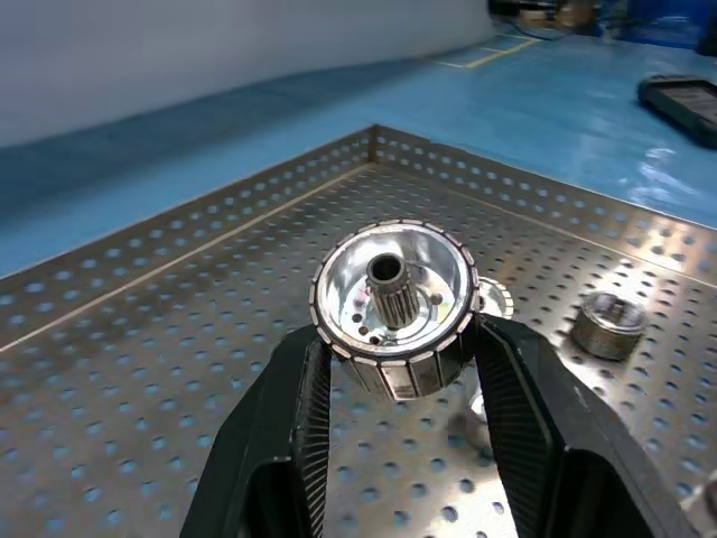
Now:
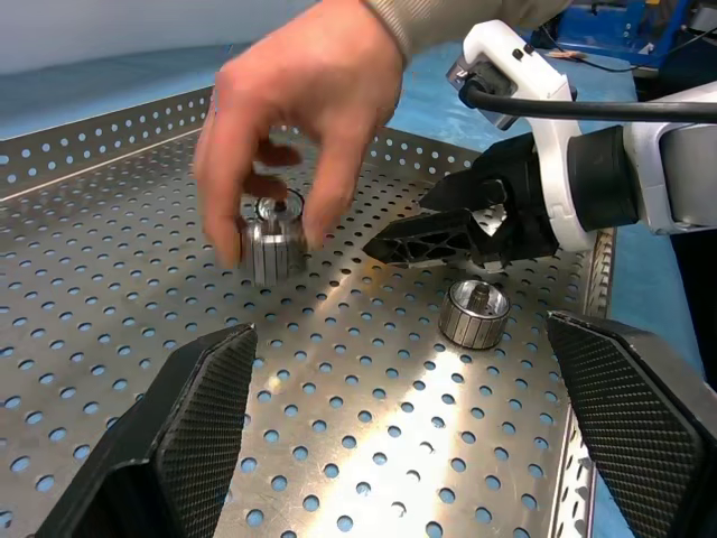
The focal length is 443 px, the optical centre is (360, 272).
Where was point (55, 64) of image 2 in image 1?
[214, 91]
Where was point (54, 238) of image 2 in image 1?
[235, 313]
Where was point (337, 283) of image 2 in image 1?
hidden
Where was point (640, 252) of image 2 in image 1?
out of view
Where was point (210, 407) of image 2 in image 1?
on the gripper
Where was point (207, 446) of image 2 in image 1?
on the gripper
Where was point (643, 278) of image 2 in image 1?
out of view
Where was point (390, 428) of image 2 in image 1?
out of view
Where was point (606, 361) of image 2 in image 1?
on the gripper
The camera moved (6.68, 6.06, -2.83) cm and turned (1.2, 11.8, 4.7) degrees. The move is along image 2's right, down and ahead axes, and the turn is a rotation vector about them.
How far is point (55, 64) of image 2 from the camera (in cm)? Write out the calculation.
Match in image 1: (214, 91)
Lens distortion: too large to triangulate
Estimated depth ≈ 55.3 cm
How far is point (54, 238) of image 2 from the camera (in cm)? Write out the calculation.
Match in image 1: (235, 313)
Lens distortion: small
Corrected for the turn = (235, 313) rotated by (-1.2, -11.8, -4.7) degrees = (133, 341)
Disparity in y = 341 - 238 = 103 px
Pixels from centre = 341 - 272 = 69 px
Depth = (focal length × move down - pixels from centre × move ahead) / disparity = (443 × 6.06 - 69 × (-2.83)) / 103 = (2684.58 - (-195.27)) / 103 = 2879.85 / 103 = 28.0 cm
